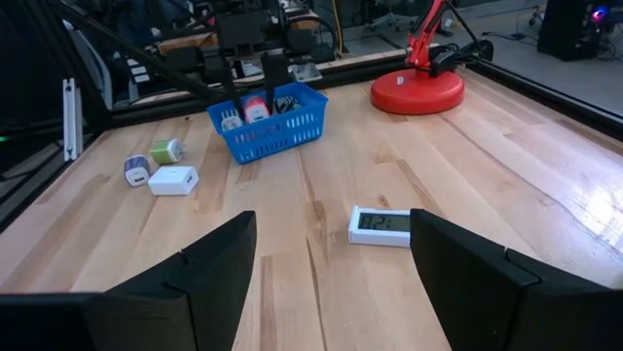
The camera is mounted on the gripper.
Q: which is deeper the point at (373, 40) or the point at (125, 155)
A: The point at (373, 40).
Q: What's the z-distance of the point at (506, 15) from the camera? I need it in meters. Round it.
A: 3.97 m.
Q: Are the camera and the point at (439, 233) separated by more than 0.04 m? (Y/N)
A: Y.
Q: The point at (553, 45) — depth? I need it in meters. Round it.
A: 2.80 m.
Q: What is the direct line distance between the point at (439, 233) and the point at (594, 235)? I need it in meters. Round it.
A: 0.26 m.
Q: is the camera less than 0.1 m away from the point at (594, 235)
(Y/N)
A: N.
